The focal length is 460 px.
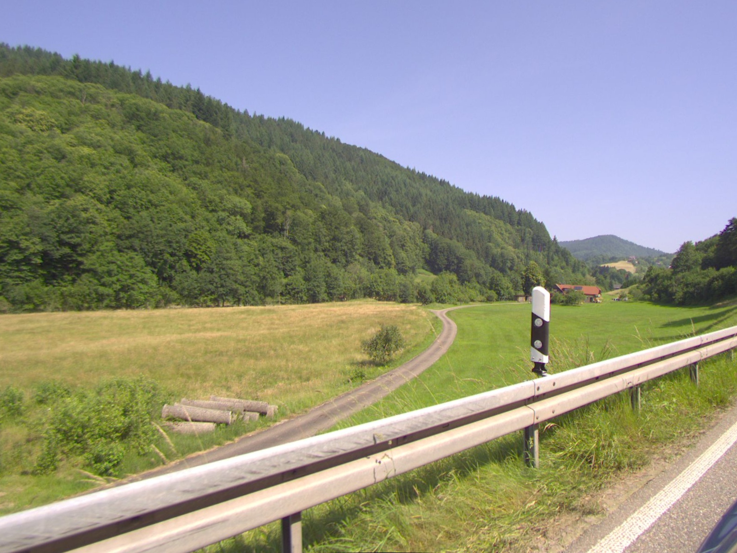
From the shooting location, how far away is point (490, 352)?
185 ft

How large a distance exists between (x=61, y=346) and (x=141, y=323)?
23.8 meters

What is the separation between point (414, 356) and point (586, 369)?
73.4 feet

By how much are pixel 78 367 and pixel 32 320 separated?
47538mm

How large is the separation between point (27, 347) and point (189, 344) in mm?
18433

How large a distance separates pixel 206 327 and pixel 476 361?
47.1 m

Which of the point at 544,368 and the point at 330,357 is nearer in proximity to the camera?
the point at 544,368

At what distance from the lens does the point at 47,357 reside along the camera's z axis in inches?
1770

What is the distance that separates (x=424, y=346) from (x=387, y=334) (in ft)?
54.4

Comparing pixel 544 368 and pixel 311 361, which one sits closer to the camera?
pixel 544 368

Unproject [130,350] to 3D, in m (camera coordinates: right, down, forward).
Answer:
(-24.98, 7.44, 49.29)

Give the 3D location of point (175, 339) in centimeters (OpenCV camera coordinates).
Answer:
(-2357, 740, 5701)

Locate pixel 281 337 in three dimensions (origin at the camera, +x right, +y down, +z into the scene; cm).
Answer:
(-1183, 799, 6313)

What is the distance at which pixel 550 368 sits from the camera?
40.9 metres

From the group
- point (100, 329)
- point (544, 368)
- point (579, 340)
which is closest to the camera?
point (544, 368)

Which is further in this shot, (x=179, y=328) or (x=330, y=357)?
(x=179, y=328)

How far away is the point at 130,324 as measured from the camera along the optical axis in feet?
256

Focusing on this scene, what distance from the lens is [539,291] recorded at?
3.47 metres

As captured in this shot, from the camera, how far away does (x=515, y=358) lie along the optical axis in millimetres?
50361

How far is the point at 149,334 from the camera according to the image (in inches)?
2633

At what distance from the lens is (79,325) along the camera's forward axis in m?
75.1

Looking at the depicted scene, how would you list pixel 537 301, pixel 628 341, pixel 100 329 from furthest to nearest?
1. pixel 100 329
2. pixel 628 341
3. pixel 537 301

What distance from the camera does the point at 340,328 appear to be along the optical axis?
3080 inches
